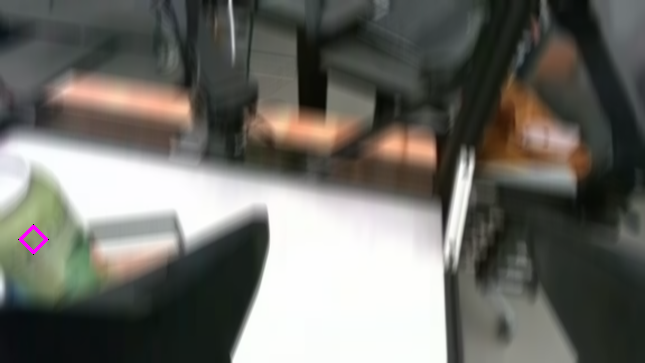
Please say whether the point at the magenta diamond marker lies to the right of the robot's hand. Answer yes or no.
No
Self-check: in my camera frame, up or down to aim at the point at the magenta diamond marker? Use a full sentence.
For pointing at the point at the magenta diamond marker, the required shift in the wrist image is down.
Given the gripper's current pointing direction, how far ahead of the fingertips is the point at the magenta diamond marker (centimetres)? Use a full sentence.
The approach-axis offset between the TCP and the point at the magenta diamond marker is 6.5 centimetres.
